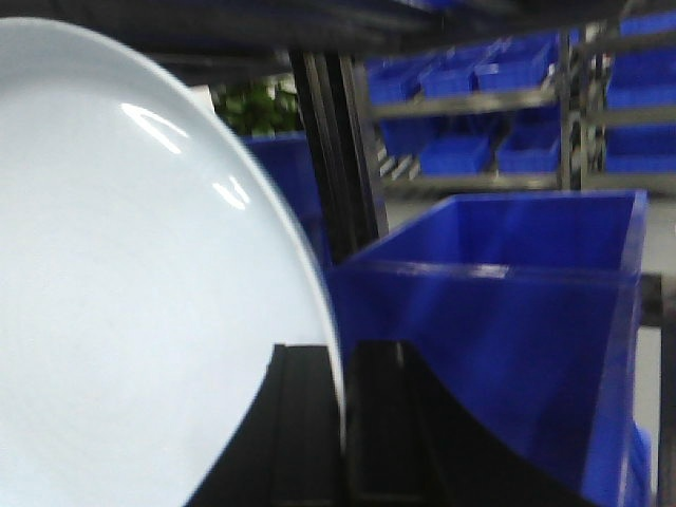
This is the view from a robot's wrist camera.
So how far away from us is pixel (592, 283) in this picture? 51.4 cm
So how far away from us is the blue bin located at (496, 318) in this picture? 57.4 cm
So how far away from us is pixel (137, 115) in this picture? 15.2 cm
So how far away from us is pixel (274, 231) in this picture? 14.5 cm
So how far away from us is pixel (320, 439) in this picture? 8.7 cm
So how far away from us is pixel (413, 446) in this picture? 8.6 cm
